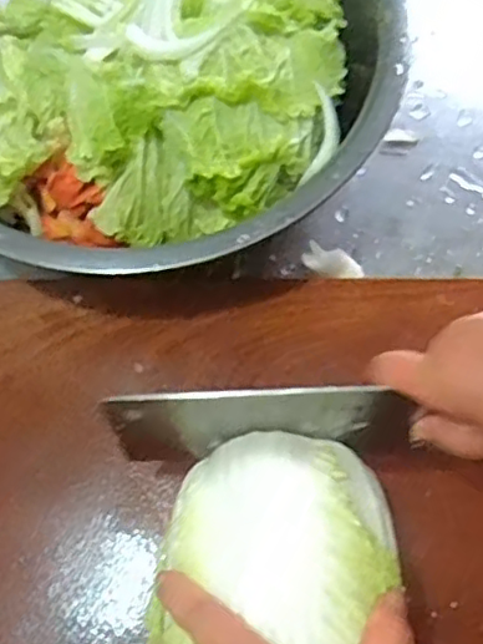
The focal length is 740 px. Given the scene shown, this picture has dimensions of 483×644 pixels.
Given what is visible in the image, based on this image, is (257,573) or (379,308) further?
(379,308)

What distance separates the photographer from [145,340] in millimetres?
535

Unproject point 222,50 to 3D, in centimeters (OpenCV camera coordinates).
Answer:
(-1.3, -18.4, 51.0)

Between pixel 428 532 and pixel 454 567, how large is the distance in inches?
1.05

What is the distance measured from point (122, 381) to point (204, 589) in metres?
0.196

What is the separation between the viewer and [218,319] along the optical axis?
1.771 feet

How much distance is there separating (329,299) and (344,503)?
196mm

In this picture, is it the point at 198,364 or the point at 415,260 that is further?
the point at 415,260

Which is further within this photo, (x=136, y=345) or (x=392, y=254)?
(x=392, y=254)

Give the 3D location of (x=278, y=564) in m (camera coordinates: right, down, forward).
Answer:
(0.018, 0.119, 0.362)

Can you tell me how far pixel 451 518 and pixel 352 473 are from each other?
13.4cm

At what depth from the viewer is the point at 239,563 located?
14.35 inches

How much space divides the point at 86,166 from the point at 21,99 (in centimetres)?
8.5

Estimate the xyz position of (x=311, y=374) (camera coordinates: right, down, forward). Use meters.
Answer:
(0.050, 0.038, 0.531)

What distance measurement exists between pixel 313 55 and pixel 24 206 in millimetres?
242

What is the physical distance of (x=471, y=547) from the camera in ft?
1.597

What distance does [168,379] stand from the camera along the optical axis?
52.8 cm

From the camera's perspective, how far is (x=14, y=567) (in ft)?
1.619

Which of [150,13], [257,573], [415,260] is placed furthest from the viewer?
[415,260]

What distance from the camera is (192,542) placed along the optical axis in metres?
0.378

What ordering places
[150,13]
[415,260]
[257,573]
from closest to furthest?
[257,573] → [150,13] → [415,260]

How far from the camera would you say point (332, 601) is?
0.357m

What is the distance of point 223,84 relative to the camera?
0.508 meters
